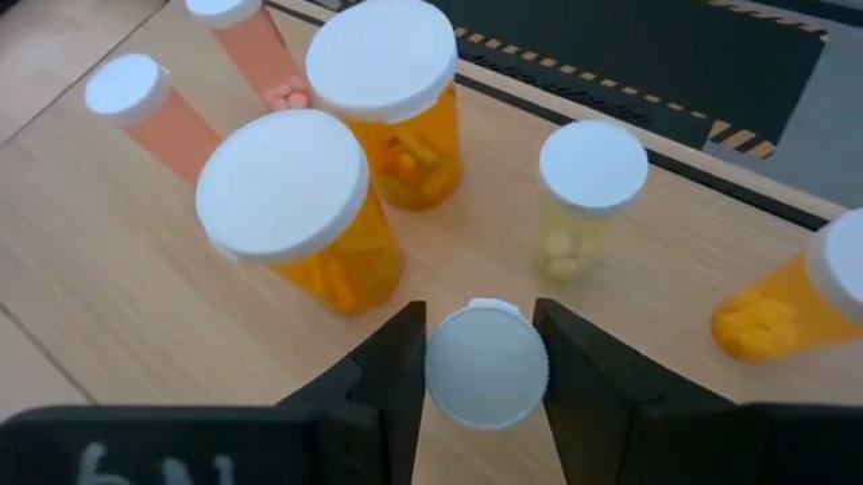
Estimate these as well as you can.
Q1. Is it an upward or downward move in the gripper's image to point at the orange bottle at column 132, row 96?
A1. Up.

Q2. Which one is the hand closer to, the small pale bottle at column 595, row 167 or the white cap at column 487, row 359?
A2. The white cap.

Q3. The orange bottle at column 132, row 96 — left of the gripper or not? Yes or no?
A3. Yes.

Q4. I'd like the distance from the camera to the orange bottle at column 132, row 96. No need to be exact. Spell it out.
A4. Fourteen centimetres.

